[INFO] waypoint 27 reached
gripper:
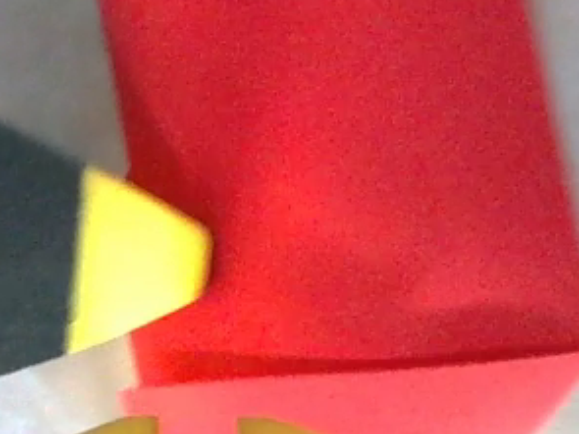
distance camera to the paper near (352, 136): 15.4 centimeters.
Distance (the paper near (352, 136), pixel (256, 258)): 3.4 centimeters.
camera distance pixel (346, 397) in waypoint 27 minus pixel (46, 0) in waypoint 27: -3.8 centimeters.
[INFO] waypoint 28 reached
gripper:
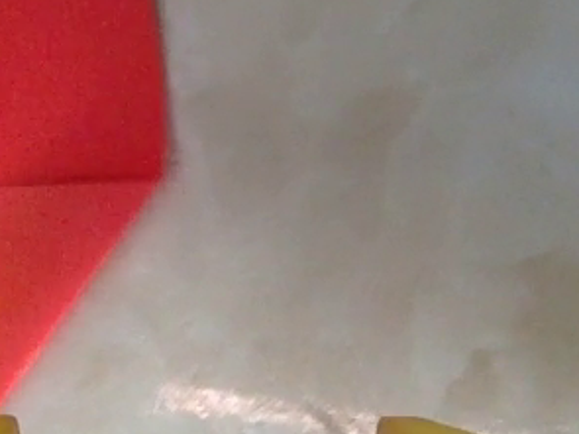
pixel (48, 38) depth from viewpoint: 15.4 centimeters.
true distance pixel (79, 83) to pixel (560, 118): 9.0 centimeters.
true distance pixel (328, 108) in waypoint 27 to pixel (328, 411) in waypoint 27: 6.1 centimeters.
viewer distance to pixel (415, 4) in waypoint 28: 12.5 centimeters.
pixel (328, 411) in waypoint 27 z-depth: 16.0 centimeters.
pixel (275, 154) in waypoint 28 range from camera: 14.0 centimeters.
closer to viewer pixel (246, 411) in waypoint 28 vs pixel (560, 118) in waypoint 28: Pixel (560, 118) in waypoint 28.
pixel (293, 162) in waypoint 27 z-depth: 16.1 centimeters.
